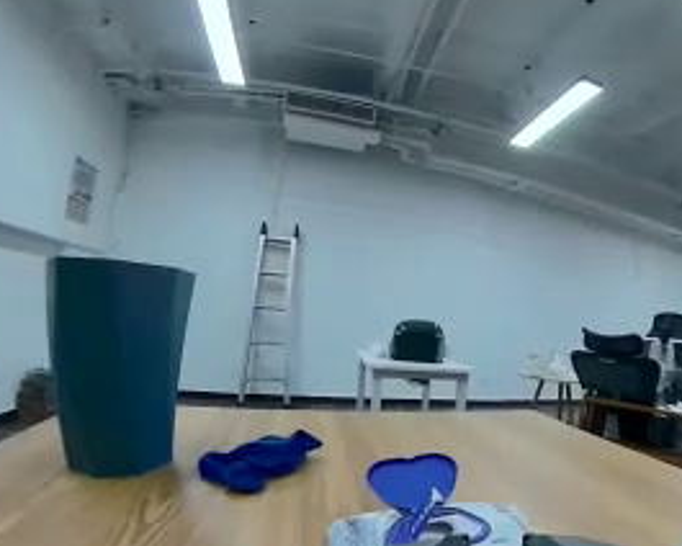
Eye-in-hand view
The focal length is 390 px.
depth to point (x=487, y=27) ... 3.07 m
viewer distance to point (x=392, y=297) ... 4.36 m
closer to viewer point (x=443, y=421) vs point (x=431, y=191) ... point (x=443, y=421)
3D distance between point (x=217, y=526) and point (x=487, y=27) ... 3.86 m
estimated depth of point (x=343, y=171) ... 4.58 m
point (x=379, y=439) camera distance ... 0.73 m
camera range to point (x=217, y=526) ... 0.39 m
